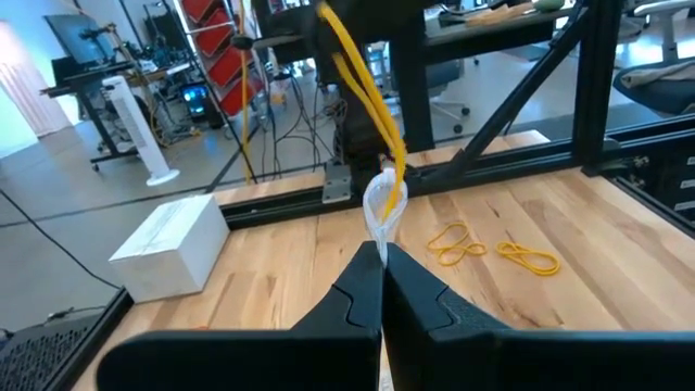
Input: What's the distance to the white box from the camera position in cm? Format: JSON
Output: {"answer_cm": 46.6}
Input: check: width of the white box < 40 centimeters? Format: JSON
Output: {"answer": true}
